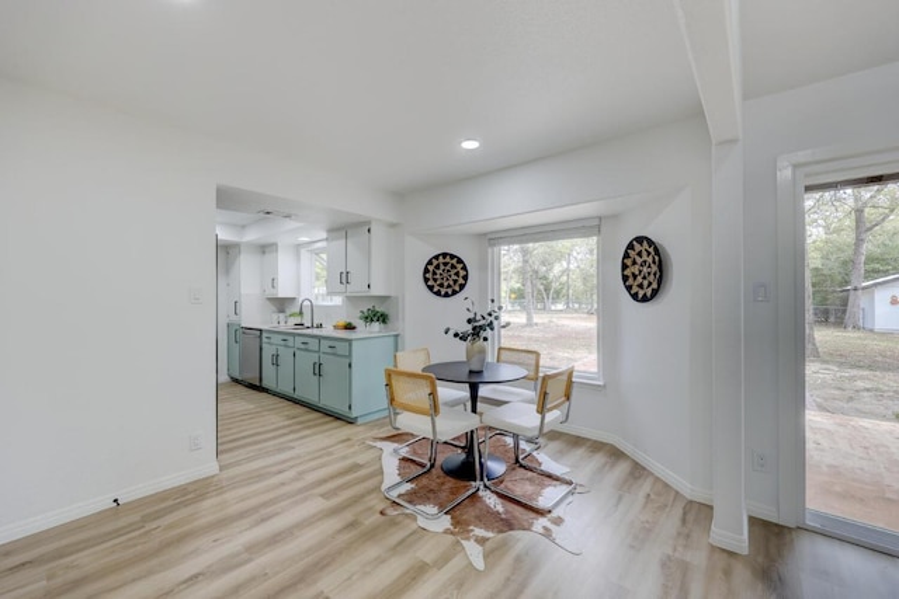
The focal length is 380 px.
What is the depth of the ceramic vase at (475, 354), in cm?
290.6
